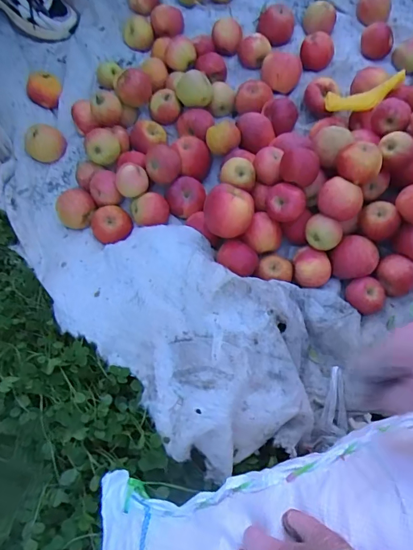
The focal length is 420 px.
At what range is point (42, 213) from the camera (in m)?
0.75

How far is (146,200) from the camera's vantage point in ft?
2.31

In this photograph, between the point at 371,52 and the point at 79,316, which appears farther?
the point at 371,52

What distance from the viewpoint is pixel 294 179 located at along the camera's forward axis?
66.9 cm

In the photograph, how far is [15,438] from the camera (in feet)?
2.06

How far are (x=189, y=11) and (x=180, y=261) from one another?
0.63m

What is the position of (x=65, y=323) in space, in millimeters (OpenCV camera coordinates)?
(-214, 74, 632)

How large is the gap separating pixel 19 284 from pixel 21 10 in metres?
0.58

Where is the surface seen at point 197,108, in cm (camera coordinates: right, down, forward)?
(-1.6, -30.9, 77.2)

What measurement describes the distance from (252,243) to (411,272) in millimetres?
261

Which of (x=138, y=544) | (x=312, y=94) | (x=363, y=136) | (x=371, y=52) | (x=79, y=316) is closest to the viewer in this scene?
(x=138, y=544)

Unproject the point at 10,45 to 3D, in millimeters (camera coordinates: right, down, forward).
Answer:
(-402, -470, 852)

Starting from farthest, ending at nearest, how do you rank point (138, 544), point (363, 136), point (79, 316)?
point (363, 136), point (79, 316), point (138, 544)

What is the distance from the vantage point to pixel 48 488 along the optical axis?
594mm

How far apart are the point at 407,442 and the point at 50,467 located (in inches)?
18.99

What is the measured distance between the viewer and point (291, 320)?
606 millimetres

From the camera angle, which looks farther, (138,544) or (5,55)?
(5,55)

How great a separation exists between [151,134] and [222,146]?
0.13 m

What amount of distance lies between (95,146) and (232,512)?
0.59m

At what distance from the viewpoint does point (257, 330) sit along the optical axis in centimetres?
56.4

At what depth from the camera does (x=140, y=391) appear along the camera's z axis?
1.959ft

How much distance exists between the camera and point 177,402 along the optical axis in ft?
1.88

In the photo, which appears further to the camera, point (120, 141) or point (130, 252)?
point (120, 141)
